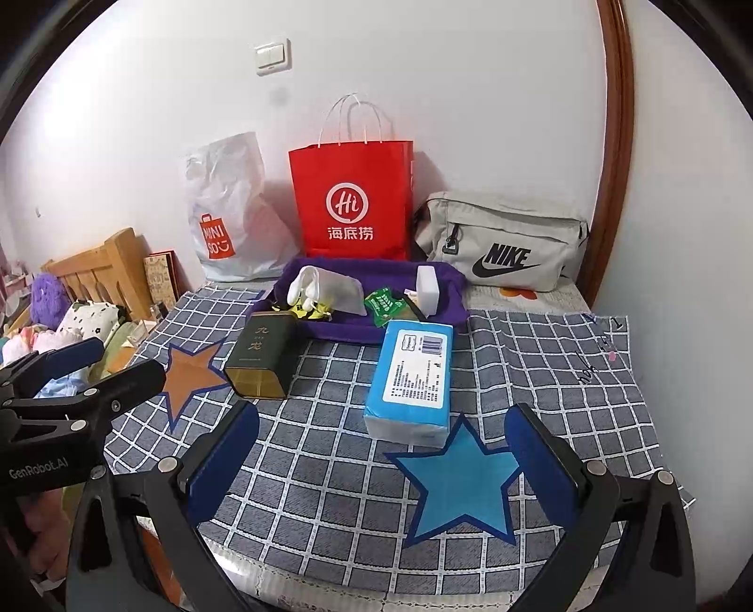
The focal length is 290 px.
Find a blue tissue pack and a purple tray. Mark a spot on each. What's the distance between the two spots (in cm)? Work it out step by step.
Blue tissue pack: at (406, 408), depth ≈ 29.2 cm
Purple tray: at (375, 275), depth ≈ 59.7 cm
Difference in the image plane ≈ 19.0 cm
Depth difference = 59.7 - 29.2 = 30.5 cm
Total distance = sqrt(difference in the image plane^2 + depth difference^2) = sqrt(19.0^2 + 30.5^2) = 35.9 cm
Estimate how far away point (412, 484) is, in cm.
27.5
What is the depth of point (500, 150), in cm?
53.0
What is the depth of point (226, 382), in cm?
38.6
